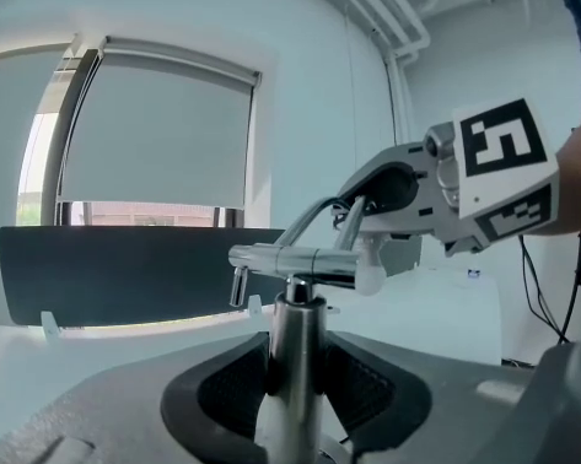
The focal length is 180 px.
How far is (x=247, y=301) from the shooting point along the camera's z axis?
0.513 m

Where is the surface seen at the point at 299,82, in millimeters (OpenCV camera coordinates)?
(33, -686, 730)

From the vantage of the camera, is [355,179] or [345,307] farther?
[345,307]

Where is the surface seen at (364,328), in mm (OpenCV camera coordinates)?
(196, 257, 435)

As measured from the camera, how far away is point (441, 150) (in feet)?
0.347

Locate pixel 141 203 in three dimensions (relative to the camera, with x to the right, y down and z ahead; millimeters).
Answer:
(-528, -108, 564)

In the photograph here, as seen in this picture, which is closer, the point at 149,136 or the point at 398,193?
the point at 398,193

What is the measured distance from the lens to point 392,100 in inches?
50.68

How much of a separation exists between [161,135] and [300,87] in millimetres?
618

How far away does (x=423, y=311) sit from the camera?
50.8 cm

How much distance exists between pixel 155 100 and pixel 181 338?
32.94 inches

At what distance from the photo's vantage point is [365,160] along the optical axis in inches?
40.08

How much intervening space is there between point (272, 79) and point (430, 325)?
1.087m

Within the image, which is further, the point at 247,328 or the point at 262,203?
the point at 262,203

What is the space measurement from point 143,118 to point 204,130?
0.810 ft

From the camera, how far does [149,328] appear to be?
366 millimetres

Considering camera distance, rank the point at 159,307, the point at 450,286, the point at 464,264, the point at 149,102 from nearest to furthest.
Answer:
the point at 159,307 → the point at 149,102 → the point at 450,286 → the point at 464,264

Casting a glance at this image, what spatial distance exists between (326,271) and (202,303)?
18.77 inches

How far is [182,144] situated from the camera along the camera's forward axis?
63.8 centimetres

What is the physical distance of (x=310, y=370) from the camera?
0.076 m

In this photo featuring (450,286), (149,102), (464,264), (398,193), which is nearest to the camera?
(398,193)

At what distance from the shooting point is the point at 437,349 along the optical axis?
30.0cm

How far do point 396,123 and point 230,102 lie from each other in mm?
1292
